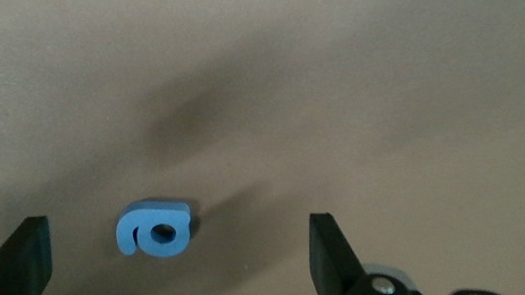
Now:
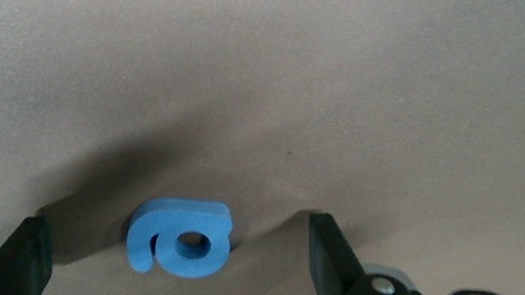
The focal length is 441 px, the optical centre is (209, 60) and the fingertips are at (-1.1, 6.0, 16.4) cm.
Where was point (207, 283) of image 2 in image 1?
[176, 259]
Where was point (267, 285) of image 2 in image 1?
[221, 260]
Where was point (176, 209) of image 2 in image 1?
[151, 209]
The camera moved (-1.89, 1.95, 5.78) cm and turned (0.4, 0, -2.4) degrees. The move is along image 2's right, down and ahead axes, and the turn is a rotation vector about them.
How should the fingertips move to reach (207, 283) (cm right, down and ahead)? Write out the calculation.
In image 1: (176, 259)
Lens distortion: small
Without the rotation = (176, 259) rotated by (-0.4, 0, 2.4) degrees = (168, 261)
Disparity in x = 168 - 207 = -39 px
Pixels from centre = 168 - 209 = -41 px
Depth = (focal length * move right - pixels from centre * move ahead) / disparity = (441 * (-1.89) - (-41) * 5.78) / (-39) = (-833.49 - (-236.98)) / (-39) = -596.51 / (-39) = 15.3 cm
Right of the camera = (x - centre x) * depth / focal length = (207 - 209) * 15.3 / 441 = -0.1 cm
Down from the camera = (y - centre y) * depth / focal length = (283 - 60) * 15.3 / 441 = 7.7 cm
From the fingertips = (right, down, depth) - fingertips = (-0.1, 7.7, 15.3) - (-1.1, 6.0, 16.4) = (1.0, 1.7, -1.1) cm
Would the fingertips close on that exact spot? maybe
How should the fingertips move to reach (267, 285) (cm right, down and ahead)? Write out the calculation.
In image 1: (221, 260)
Lens distortion: small
Without the rotation = (221, 260) rotated by (-0.4, 0, 2.4) degrees = (213, 264)
Disparity in x = 213 - 267 = -54 px
Pixels from centre = 213 - 209 = 4 px
Depth = (focal length * move right - pixels from centre * move ahead) / disparity = (441 * (-1.89) - 4 * 5.78) / (-54) = (-833.49 - 23.12) / (-54) = -856.61 / (-54) = 15.9 cm
Right of the camera = (x - centre x) * depth / focal length = (267 - 209) * 15.9 / 441 = 2.1 cm
Down from the camera = (y - centre y) * depth / focal length = (285 - 60) * 15.9 / 441 = 8.1 cm
From the fingertips = (right, down, depth) - fingertips = (2.1, 8.1, 15.9) - (-1.1, 6.0, 16.4) = (3.2, 2.1, -0.5) cm
Would the fingertips close on that exact spot? no
